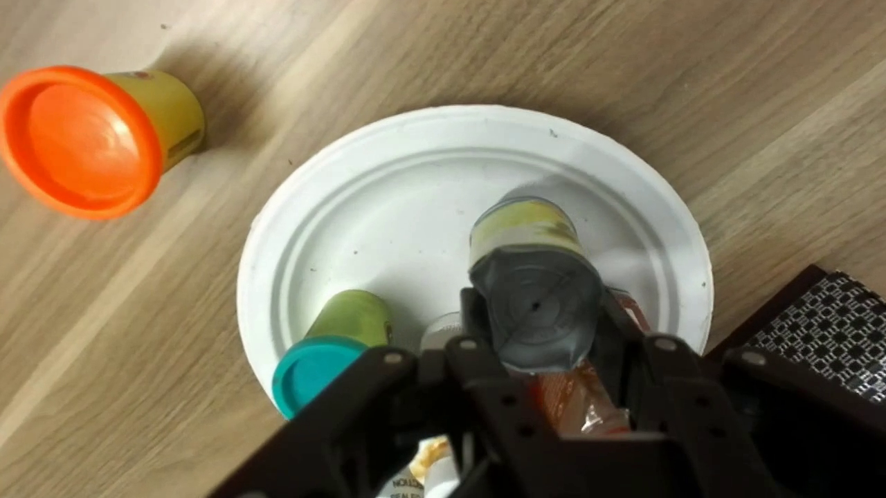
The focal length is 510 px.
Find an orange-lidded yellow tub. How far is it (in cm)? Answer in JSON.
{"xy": [104, 141], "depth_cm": 17.0}
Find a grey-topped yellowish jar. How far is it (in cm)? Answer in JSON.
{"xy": [539, 290], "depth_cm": 15.8}
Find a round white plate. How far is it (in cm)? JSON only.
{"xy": [401, 222], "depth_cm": 23.3}
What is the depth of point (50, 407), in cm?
29.4
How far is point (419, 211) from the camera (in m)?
0.230
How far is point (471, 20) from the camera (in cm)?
19.6
